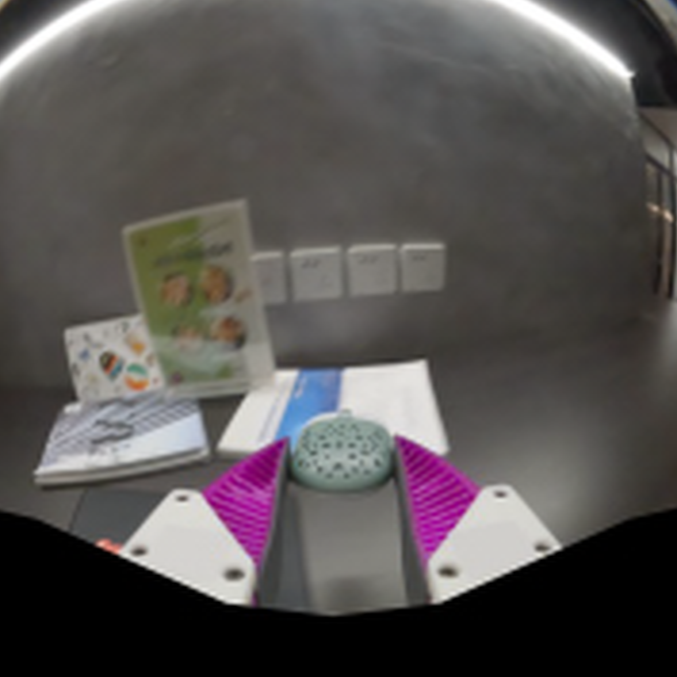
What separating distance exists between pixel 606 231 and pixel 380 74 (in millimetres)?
731

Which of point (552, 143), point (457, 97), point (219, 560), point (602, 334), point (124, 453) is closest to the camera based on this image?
point (219, 560)

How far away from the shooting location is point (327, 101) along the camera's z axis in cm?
48.0

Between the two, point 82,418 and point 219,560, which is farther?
point 82,418

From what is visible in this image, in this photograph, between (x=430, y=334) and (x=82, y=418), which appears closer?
(x=82, y=418)

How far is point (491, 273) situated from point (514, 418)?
32.7 cm

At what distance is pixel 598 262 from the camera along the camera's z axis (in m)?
0.694

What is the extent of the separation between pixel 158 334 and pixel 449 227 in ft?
1.874

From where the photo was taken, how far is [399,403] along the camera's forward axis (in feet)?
1.624

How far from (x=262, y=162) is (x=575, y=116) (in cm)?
80.5

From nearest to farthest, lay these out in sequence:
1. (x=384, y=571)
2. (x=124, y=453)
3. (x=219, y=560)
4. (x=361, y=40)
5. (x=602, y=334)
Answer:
(x=219, y=560)
(x=384, y=571)
(x=124, y=453)
(x=361, y=40)
(x=602, y=334)

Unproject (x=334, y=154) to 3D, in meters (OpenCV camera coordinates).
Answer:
(-0.006, -0.318, 0.521)

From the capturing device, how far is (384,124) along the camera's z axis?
0.511 m

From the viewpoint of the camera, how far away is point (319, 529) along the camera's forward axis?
12.58 inches

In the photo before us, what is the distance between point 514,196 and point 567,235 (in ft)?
0.665

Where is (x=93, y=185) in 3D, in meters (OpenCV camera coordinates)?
(-0.464, -0.278, 0.451)

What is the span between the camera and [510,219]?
618mm

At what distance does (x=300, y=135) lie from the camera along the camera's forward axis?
0.498 meters

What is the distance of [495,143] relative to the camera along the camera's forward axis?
0.552 m

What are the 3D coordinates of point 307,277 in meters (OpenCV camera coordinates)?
(-0.055, -0.109, 0.590)

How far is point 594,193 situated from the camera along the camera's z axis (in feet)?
2.050

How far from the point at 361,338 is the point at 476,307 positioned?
260 millimetres

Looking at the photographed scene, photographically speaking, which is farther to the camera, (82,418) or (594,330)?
(594,330)
